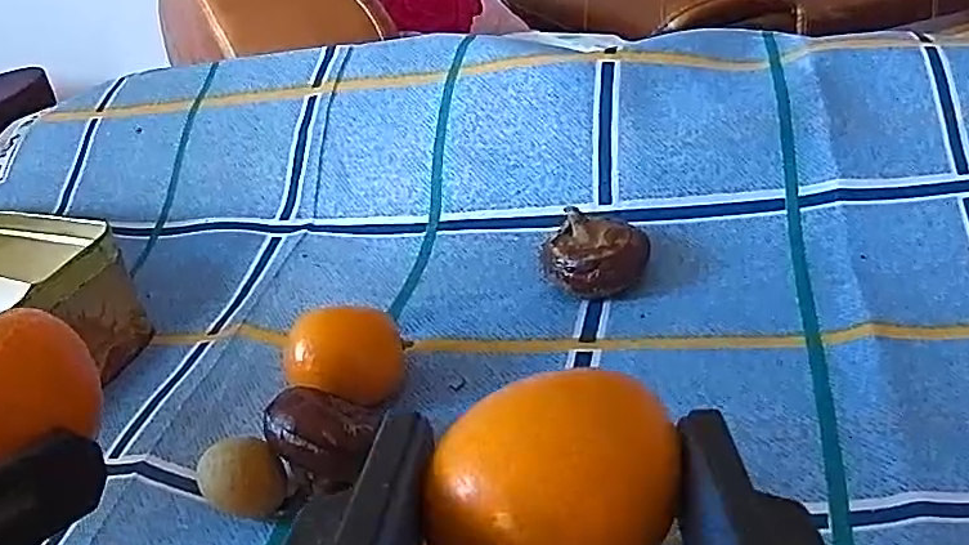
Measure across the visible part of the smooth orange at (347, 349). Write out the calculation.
Physical size ~ 4.0 cm
Edges: (288, 333), (404, 366)
Size in the image = sqrt((404 - 288)**2 + (366 - 333)**2) = 121 px
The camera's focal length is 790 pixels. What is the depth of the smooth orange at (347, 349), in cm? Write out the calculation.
Distance from the camera = focal length * physical size / size in the image = 790 * 4.0 / 121 = 26.1 cm
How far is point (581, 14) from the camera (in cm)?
225.4
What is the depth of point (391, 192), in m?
0.361
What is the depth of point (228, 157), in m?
0.391
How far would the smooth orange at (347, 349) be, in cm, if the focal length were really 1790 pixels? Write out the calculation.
Distance from the camera = focal length * physical size / size in the image = 1790 * 4.0 / 121 = 59.2 cm
